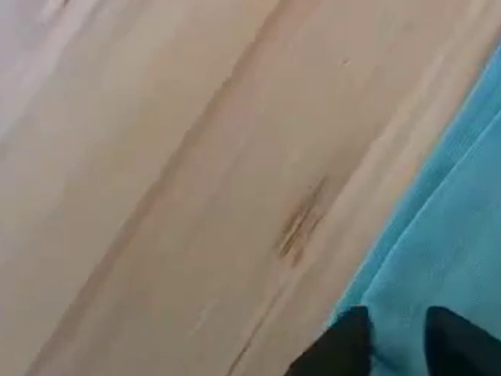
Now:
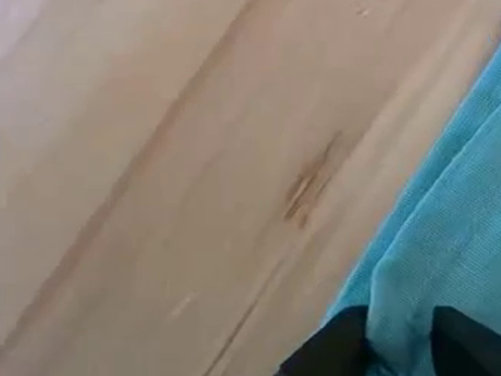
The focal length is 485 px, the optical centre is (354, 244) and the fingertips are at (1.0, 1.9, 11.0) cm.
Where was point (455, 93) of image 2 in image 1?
[433, 134]
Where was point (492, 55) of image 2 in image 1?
[466, 99]
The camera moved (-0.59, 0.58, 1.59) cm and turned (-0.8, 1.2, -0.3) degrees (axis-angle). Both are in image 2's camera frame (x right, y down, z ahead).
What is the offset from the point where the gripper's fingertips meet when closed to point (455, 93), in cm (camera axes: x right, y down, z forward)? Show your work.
In image 1: (433, 134)
Lens distortion: small
With the camera's turn undone = (433, 134) rotated by (0.8, -1.2, 0.3) degrees = (423, 128)
Disparity in y = 128 - 93 = 35 px
Pixels from centre = 128 - 244 = -116 px
Depth = (focal length * move down - pixels from centre * move ahead) / disparity = (485 * 0.58 - (-116) * 1.59) / 35 = (281.3 - (-184.44)) / 35 = 465.74 / 35 = 13.3 cm
Right of the camera = (x - centre x) * depth / focal length = (455 - 354) * 13.3 / 485 = 2.8 cm
Down from the camera = (y - centre y) * depth / focal length = (93 - 244) * 13.3 / 485 = -4.1 cm
From the fingertips = (right, down, depth) - fingertips = (2.8, -4.1, 13.3) - (1.0, 1.9, 11.0) = (1.8, -6.0, 2.3) cm
Is that point where the fingertips would close? no
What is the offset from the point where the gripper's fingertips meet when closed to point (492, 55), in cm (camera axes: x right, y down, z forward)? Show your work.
In image 1: (466, 99)
Lens distortion: small
With the camera's turn undone = (466, 99) rotated by (0.8, -1.2, 0.3) degrees = (457, 93)
Disparity in y = 93 - 55 = 38 px
Pixels from centre = 93 - 244 = -151 px
Depth = (focal length * move down - pixels from centre * move ahead) / disparity = (485 * 0.58 - (-151) * 1.59) / 38 = (281.3 - (-240.09)) / 38 = 521.39 / 38 = 13.7 cm
Right of the camera = (x - centre x) * depth / focal length = (492 - 354) * 13.7 / 485 = 3.9 cm
Down from the camera = (y - centre y) * depth / focal length = (55 - 244) * 13.7 / 485 = -5.3 cm
From the fingertips = (right, down, depth) - fingertips = (3.9, -5.3, 13.7) - (1.0, 1.9, 11.0) = (2.9, -7.2, 2.7) cm
Is that point where the fingertips would close? no
